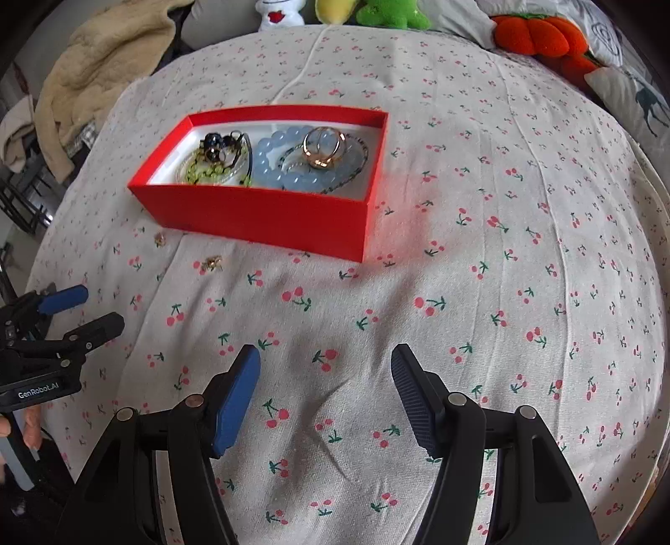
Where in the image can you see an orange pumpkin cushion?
(540, 35)

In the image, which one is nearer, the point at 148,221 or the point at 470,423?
the point at 470,423

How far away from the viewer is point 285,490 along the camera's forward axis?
0.333ft

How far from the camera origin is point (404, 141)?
0.203 metres

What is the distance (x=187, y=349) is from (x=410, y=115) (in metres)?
0.281

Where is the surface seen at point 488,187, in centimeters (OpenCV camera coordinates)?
(13.4, -8.0, 17.4)

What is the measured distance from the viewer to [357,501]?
0.317ft

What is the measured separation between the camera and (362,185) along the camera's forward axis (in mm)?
136

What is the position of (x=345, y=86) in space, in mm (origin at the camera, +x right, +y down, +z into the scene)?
(20, -229, 236)

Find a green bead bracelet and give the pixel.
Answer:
[205, 170]

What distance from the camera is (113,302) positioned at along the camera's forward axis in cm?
16.7

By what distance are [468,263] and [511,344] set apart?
0.192 ft

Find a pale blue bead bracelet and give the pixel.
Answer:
(289, 169)

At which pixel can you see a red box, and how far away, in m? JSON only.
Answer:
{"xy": [260, 216], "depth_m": 0.143}

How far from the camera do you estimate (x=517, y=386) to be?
0.115 m

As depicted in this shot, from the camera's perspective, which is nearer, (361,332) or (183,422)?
(183,422)

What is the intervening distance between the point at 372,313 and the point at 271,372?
67 mm

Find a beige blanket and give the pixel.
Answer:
(96,63)

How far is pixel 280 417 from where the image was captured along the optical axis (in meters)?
0.125

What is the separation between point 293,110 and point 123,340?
0.220m

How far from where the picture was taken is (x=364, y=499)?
9.6 centimetres
